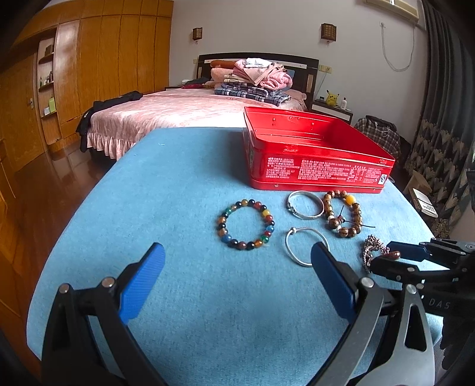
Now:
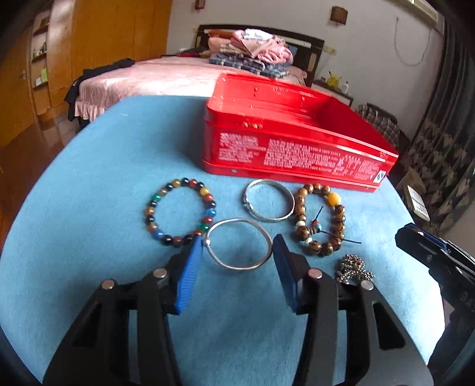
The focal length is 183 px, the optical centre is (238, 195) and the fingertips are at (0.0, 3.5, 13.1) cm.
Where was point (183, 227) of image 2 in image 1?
[252, 229]
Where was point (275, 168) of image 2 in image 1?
[305, 181]
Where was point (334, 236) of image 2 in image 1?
[355, 223]
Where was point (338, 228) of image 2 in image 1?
[357, 218]
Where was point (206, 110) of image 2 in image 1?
[255, 140]
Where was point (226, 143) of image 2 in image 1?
[272, 165]
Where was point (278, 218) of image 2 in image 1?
[315, 216]
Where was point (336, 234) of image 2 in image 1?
[356, 222]
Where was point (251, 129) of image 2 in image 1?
[289, 153]
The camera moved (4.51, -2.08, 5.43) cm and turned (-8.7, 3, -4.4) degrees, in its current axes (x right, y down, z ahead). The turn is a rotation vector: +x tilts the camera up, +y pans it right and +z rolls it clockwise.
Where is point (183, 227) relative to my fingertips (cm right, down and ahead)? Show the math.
Same point in image 1: (252, 229)
Lens distortion: small
Corrected for the turn = (252, 229) rotated by (8.7, -3, 4.4) degrees = (241, 201)
Shift in x = 241 − 183 = 58 px
Pixels from centre = 241 − 238 = 3 px
Depth = (focal length × move right − pixels from centre × move ahead) / shift = (183 × 4.51 − 3 × 5.43) / 58 = (825.33 − 16.29) / 58 = 809.04 / 58 = 13.9 cm
Right of the camera = (x − centre x) × depth / focal length = (183 − 238) × 13.9 / 183 = -4.2 cm
Down from the camera = (y − centre y) × depth / focal length = (227 − 195) × 13.9 / 183 = 2.4 cm
From the fingertips = (right, down, depth) − fingertips = (-4.2, 2.4, 13.9) − (0.0, 3.5, 13.1) = (-4.2, -1.1, 0.8) cm
If I closed now, would that point be between the fingertips? maybe
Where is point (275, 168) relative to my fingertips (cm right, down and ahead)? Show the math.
Same point in image 1: (305, 181)
Lens distortion: too large to triangulate
Depth ≈ 18.2 cm
Right of the camera = (x − centre x) × depth / focal length = (275 − 238) × 18.2 / 183 = 3.7 cm
Down from the camera = (y − centre y) × depth / focal length = (168 − 195) × 18.2 / 183 = -2.7 cm
From the fingertips = (right, down, depth) − fingertips = (3.7, -2.7, 18.2) − (0.0, 3.5, 13.1) = (3.7, -6.2, 5.1) cm
If I closed now, would that point be between the fingertips? no
